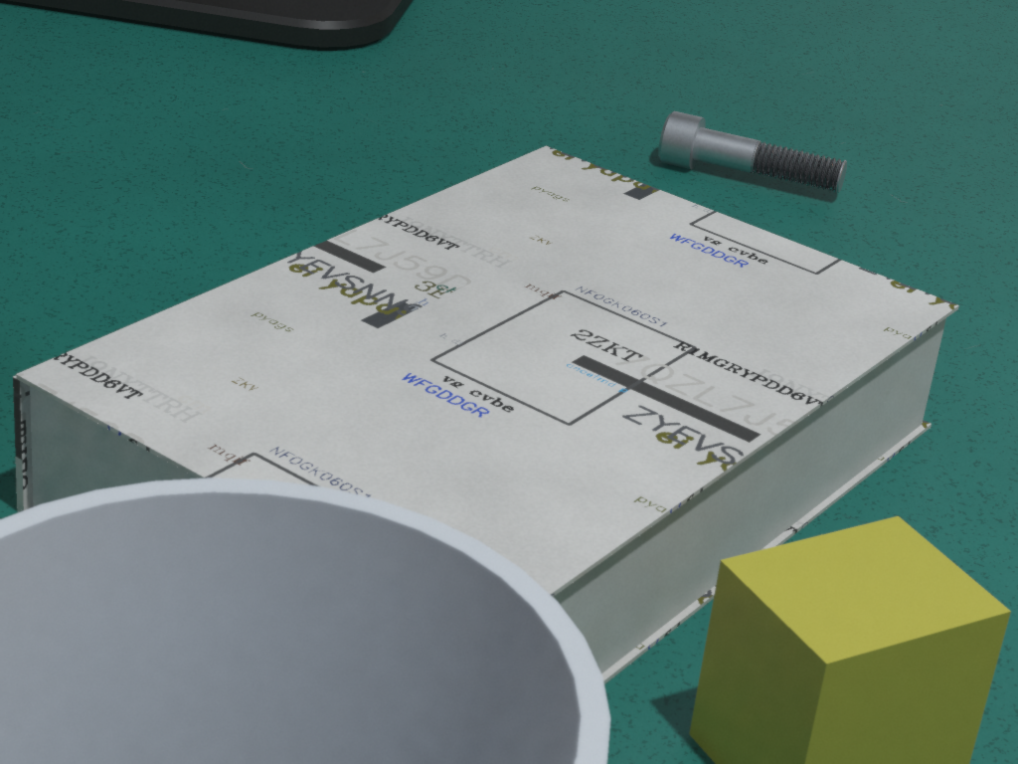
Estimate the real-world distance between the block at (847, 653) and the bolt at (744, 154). Close to 27.6 centimetres.
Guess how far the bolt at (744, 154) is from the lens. Roughly 57.1 centimetres from the viewpoint.
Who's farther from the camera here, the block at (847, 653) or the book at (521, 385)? The book is the more distant one.
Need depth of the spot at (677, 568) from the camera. Roughly 37.8 centimetres from the viewpoint.
